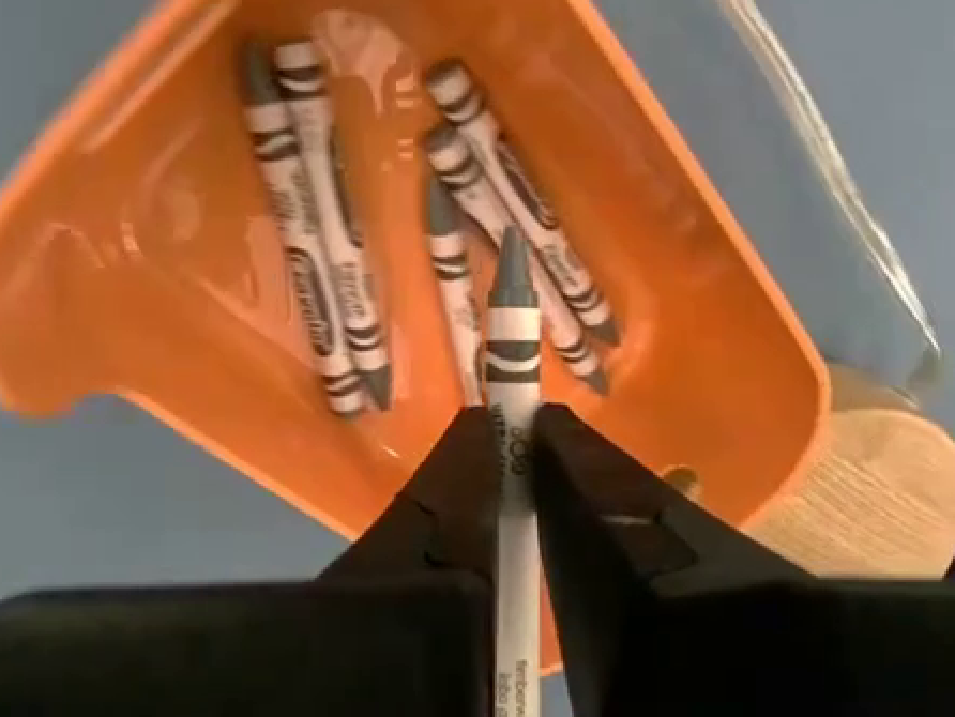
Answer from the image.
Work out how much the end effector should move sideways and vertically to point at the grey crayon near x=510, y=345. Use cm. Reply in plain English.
For a straight-on approach to the grey crayon near x=510, y=345, shift the end effector 0.2 cm left and 1.9 cm up.

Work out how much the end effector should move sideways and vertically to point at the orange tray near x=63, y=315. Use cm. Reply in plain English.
For a straight-on approach to the orange tray near x=63, y=315, shift the end effector 7.8 cm left and 1.6 cm up.

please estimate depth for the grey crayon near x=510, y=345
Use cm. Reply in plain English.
Relative to the camera, the grey crayon near x=510, y=345 sits at a depth of 10.1 cm.

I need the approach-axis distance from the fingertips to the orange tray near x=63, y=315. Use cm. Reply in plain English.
Measured along the approach axis, the fingertips are short of the orange tray near x=63, y=315 by 1.8 cm.

